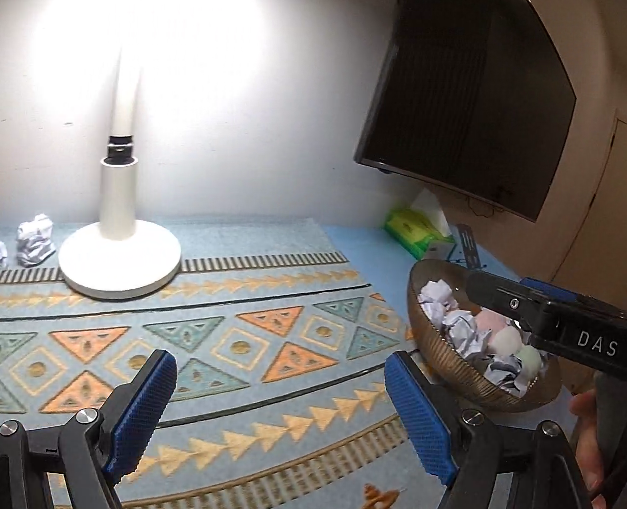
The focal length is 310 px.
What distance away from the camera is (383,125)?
39.7 centimetres

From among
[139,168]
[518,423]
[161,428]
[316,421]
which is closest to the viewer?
[161,428]

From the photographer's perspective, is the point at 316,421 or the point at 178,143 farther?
the point at 178,143

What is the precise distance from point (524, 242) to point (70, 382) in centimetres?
163.8

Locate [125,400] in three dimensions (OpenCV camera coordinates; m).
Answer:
(-0.053, 0.042, 0.068)

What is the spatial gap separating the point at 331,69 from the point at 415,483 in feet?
1.764

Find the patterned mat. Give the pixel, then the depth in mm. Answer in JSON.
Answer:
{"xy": [232, 337], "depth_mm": 286}

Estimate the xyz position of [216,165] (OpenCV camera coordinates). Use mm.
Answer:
(-140, -133, 421)

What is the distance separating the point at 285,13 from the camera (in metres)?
0.332

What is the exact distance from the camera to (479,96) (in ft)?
1.492

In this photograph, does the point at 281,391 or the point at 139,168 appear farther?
the point at 139,168

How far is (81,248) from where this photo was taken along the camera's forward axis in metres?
0.288

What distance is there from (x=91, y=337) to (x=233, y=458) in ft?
0.559

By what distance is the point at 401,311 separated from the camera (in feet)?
1.380

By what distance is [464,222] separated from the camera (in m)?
0.836

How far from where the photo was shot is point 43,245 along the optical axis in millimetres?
258

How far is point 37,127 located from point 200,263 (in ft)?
0.993

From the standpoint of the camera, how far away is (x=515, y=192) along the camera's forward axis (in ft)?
2.357
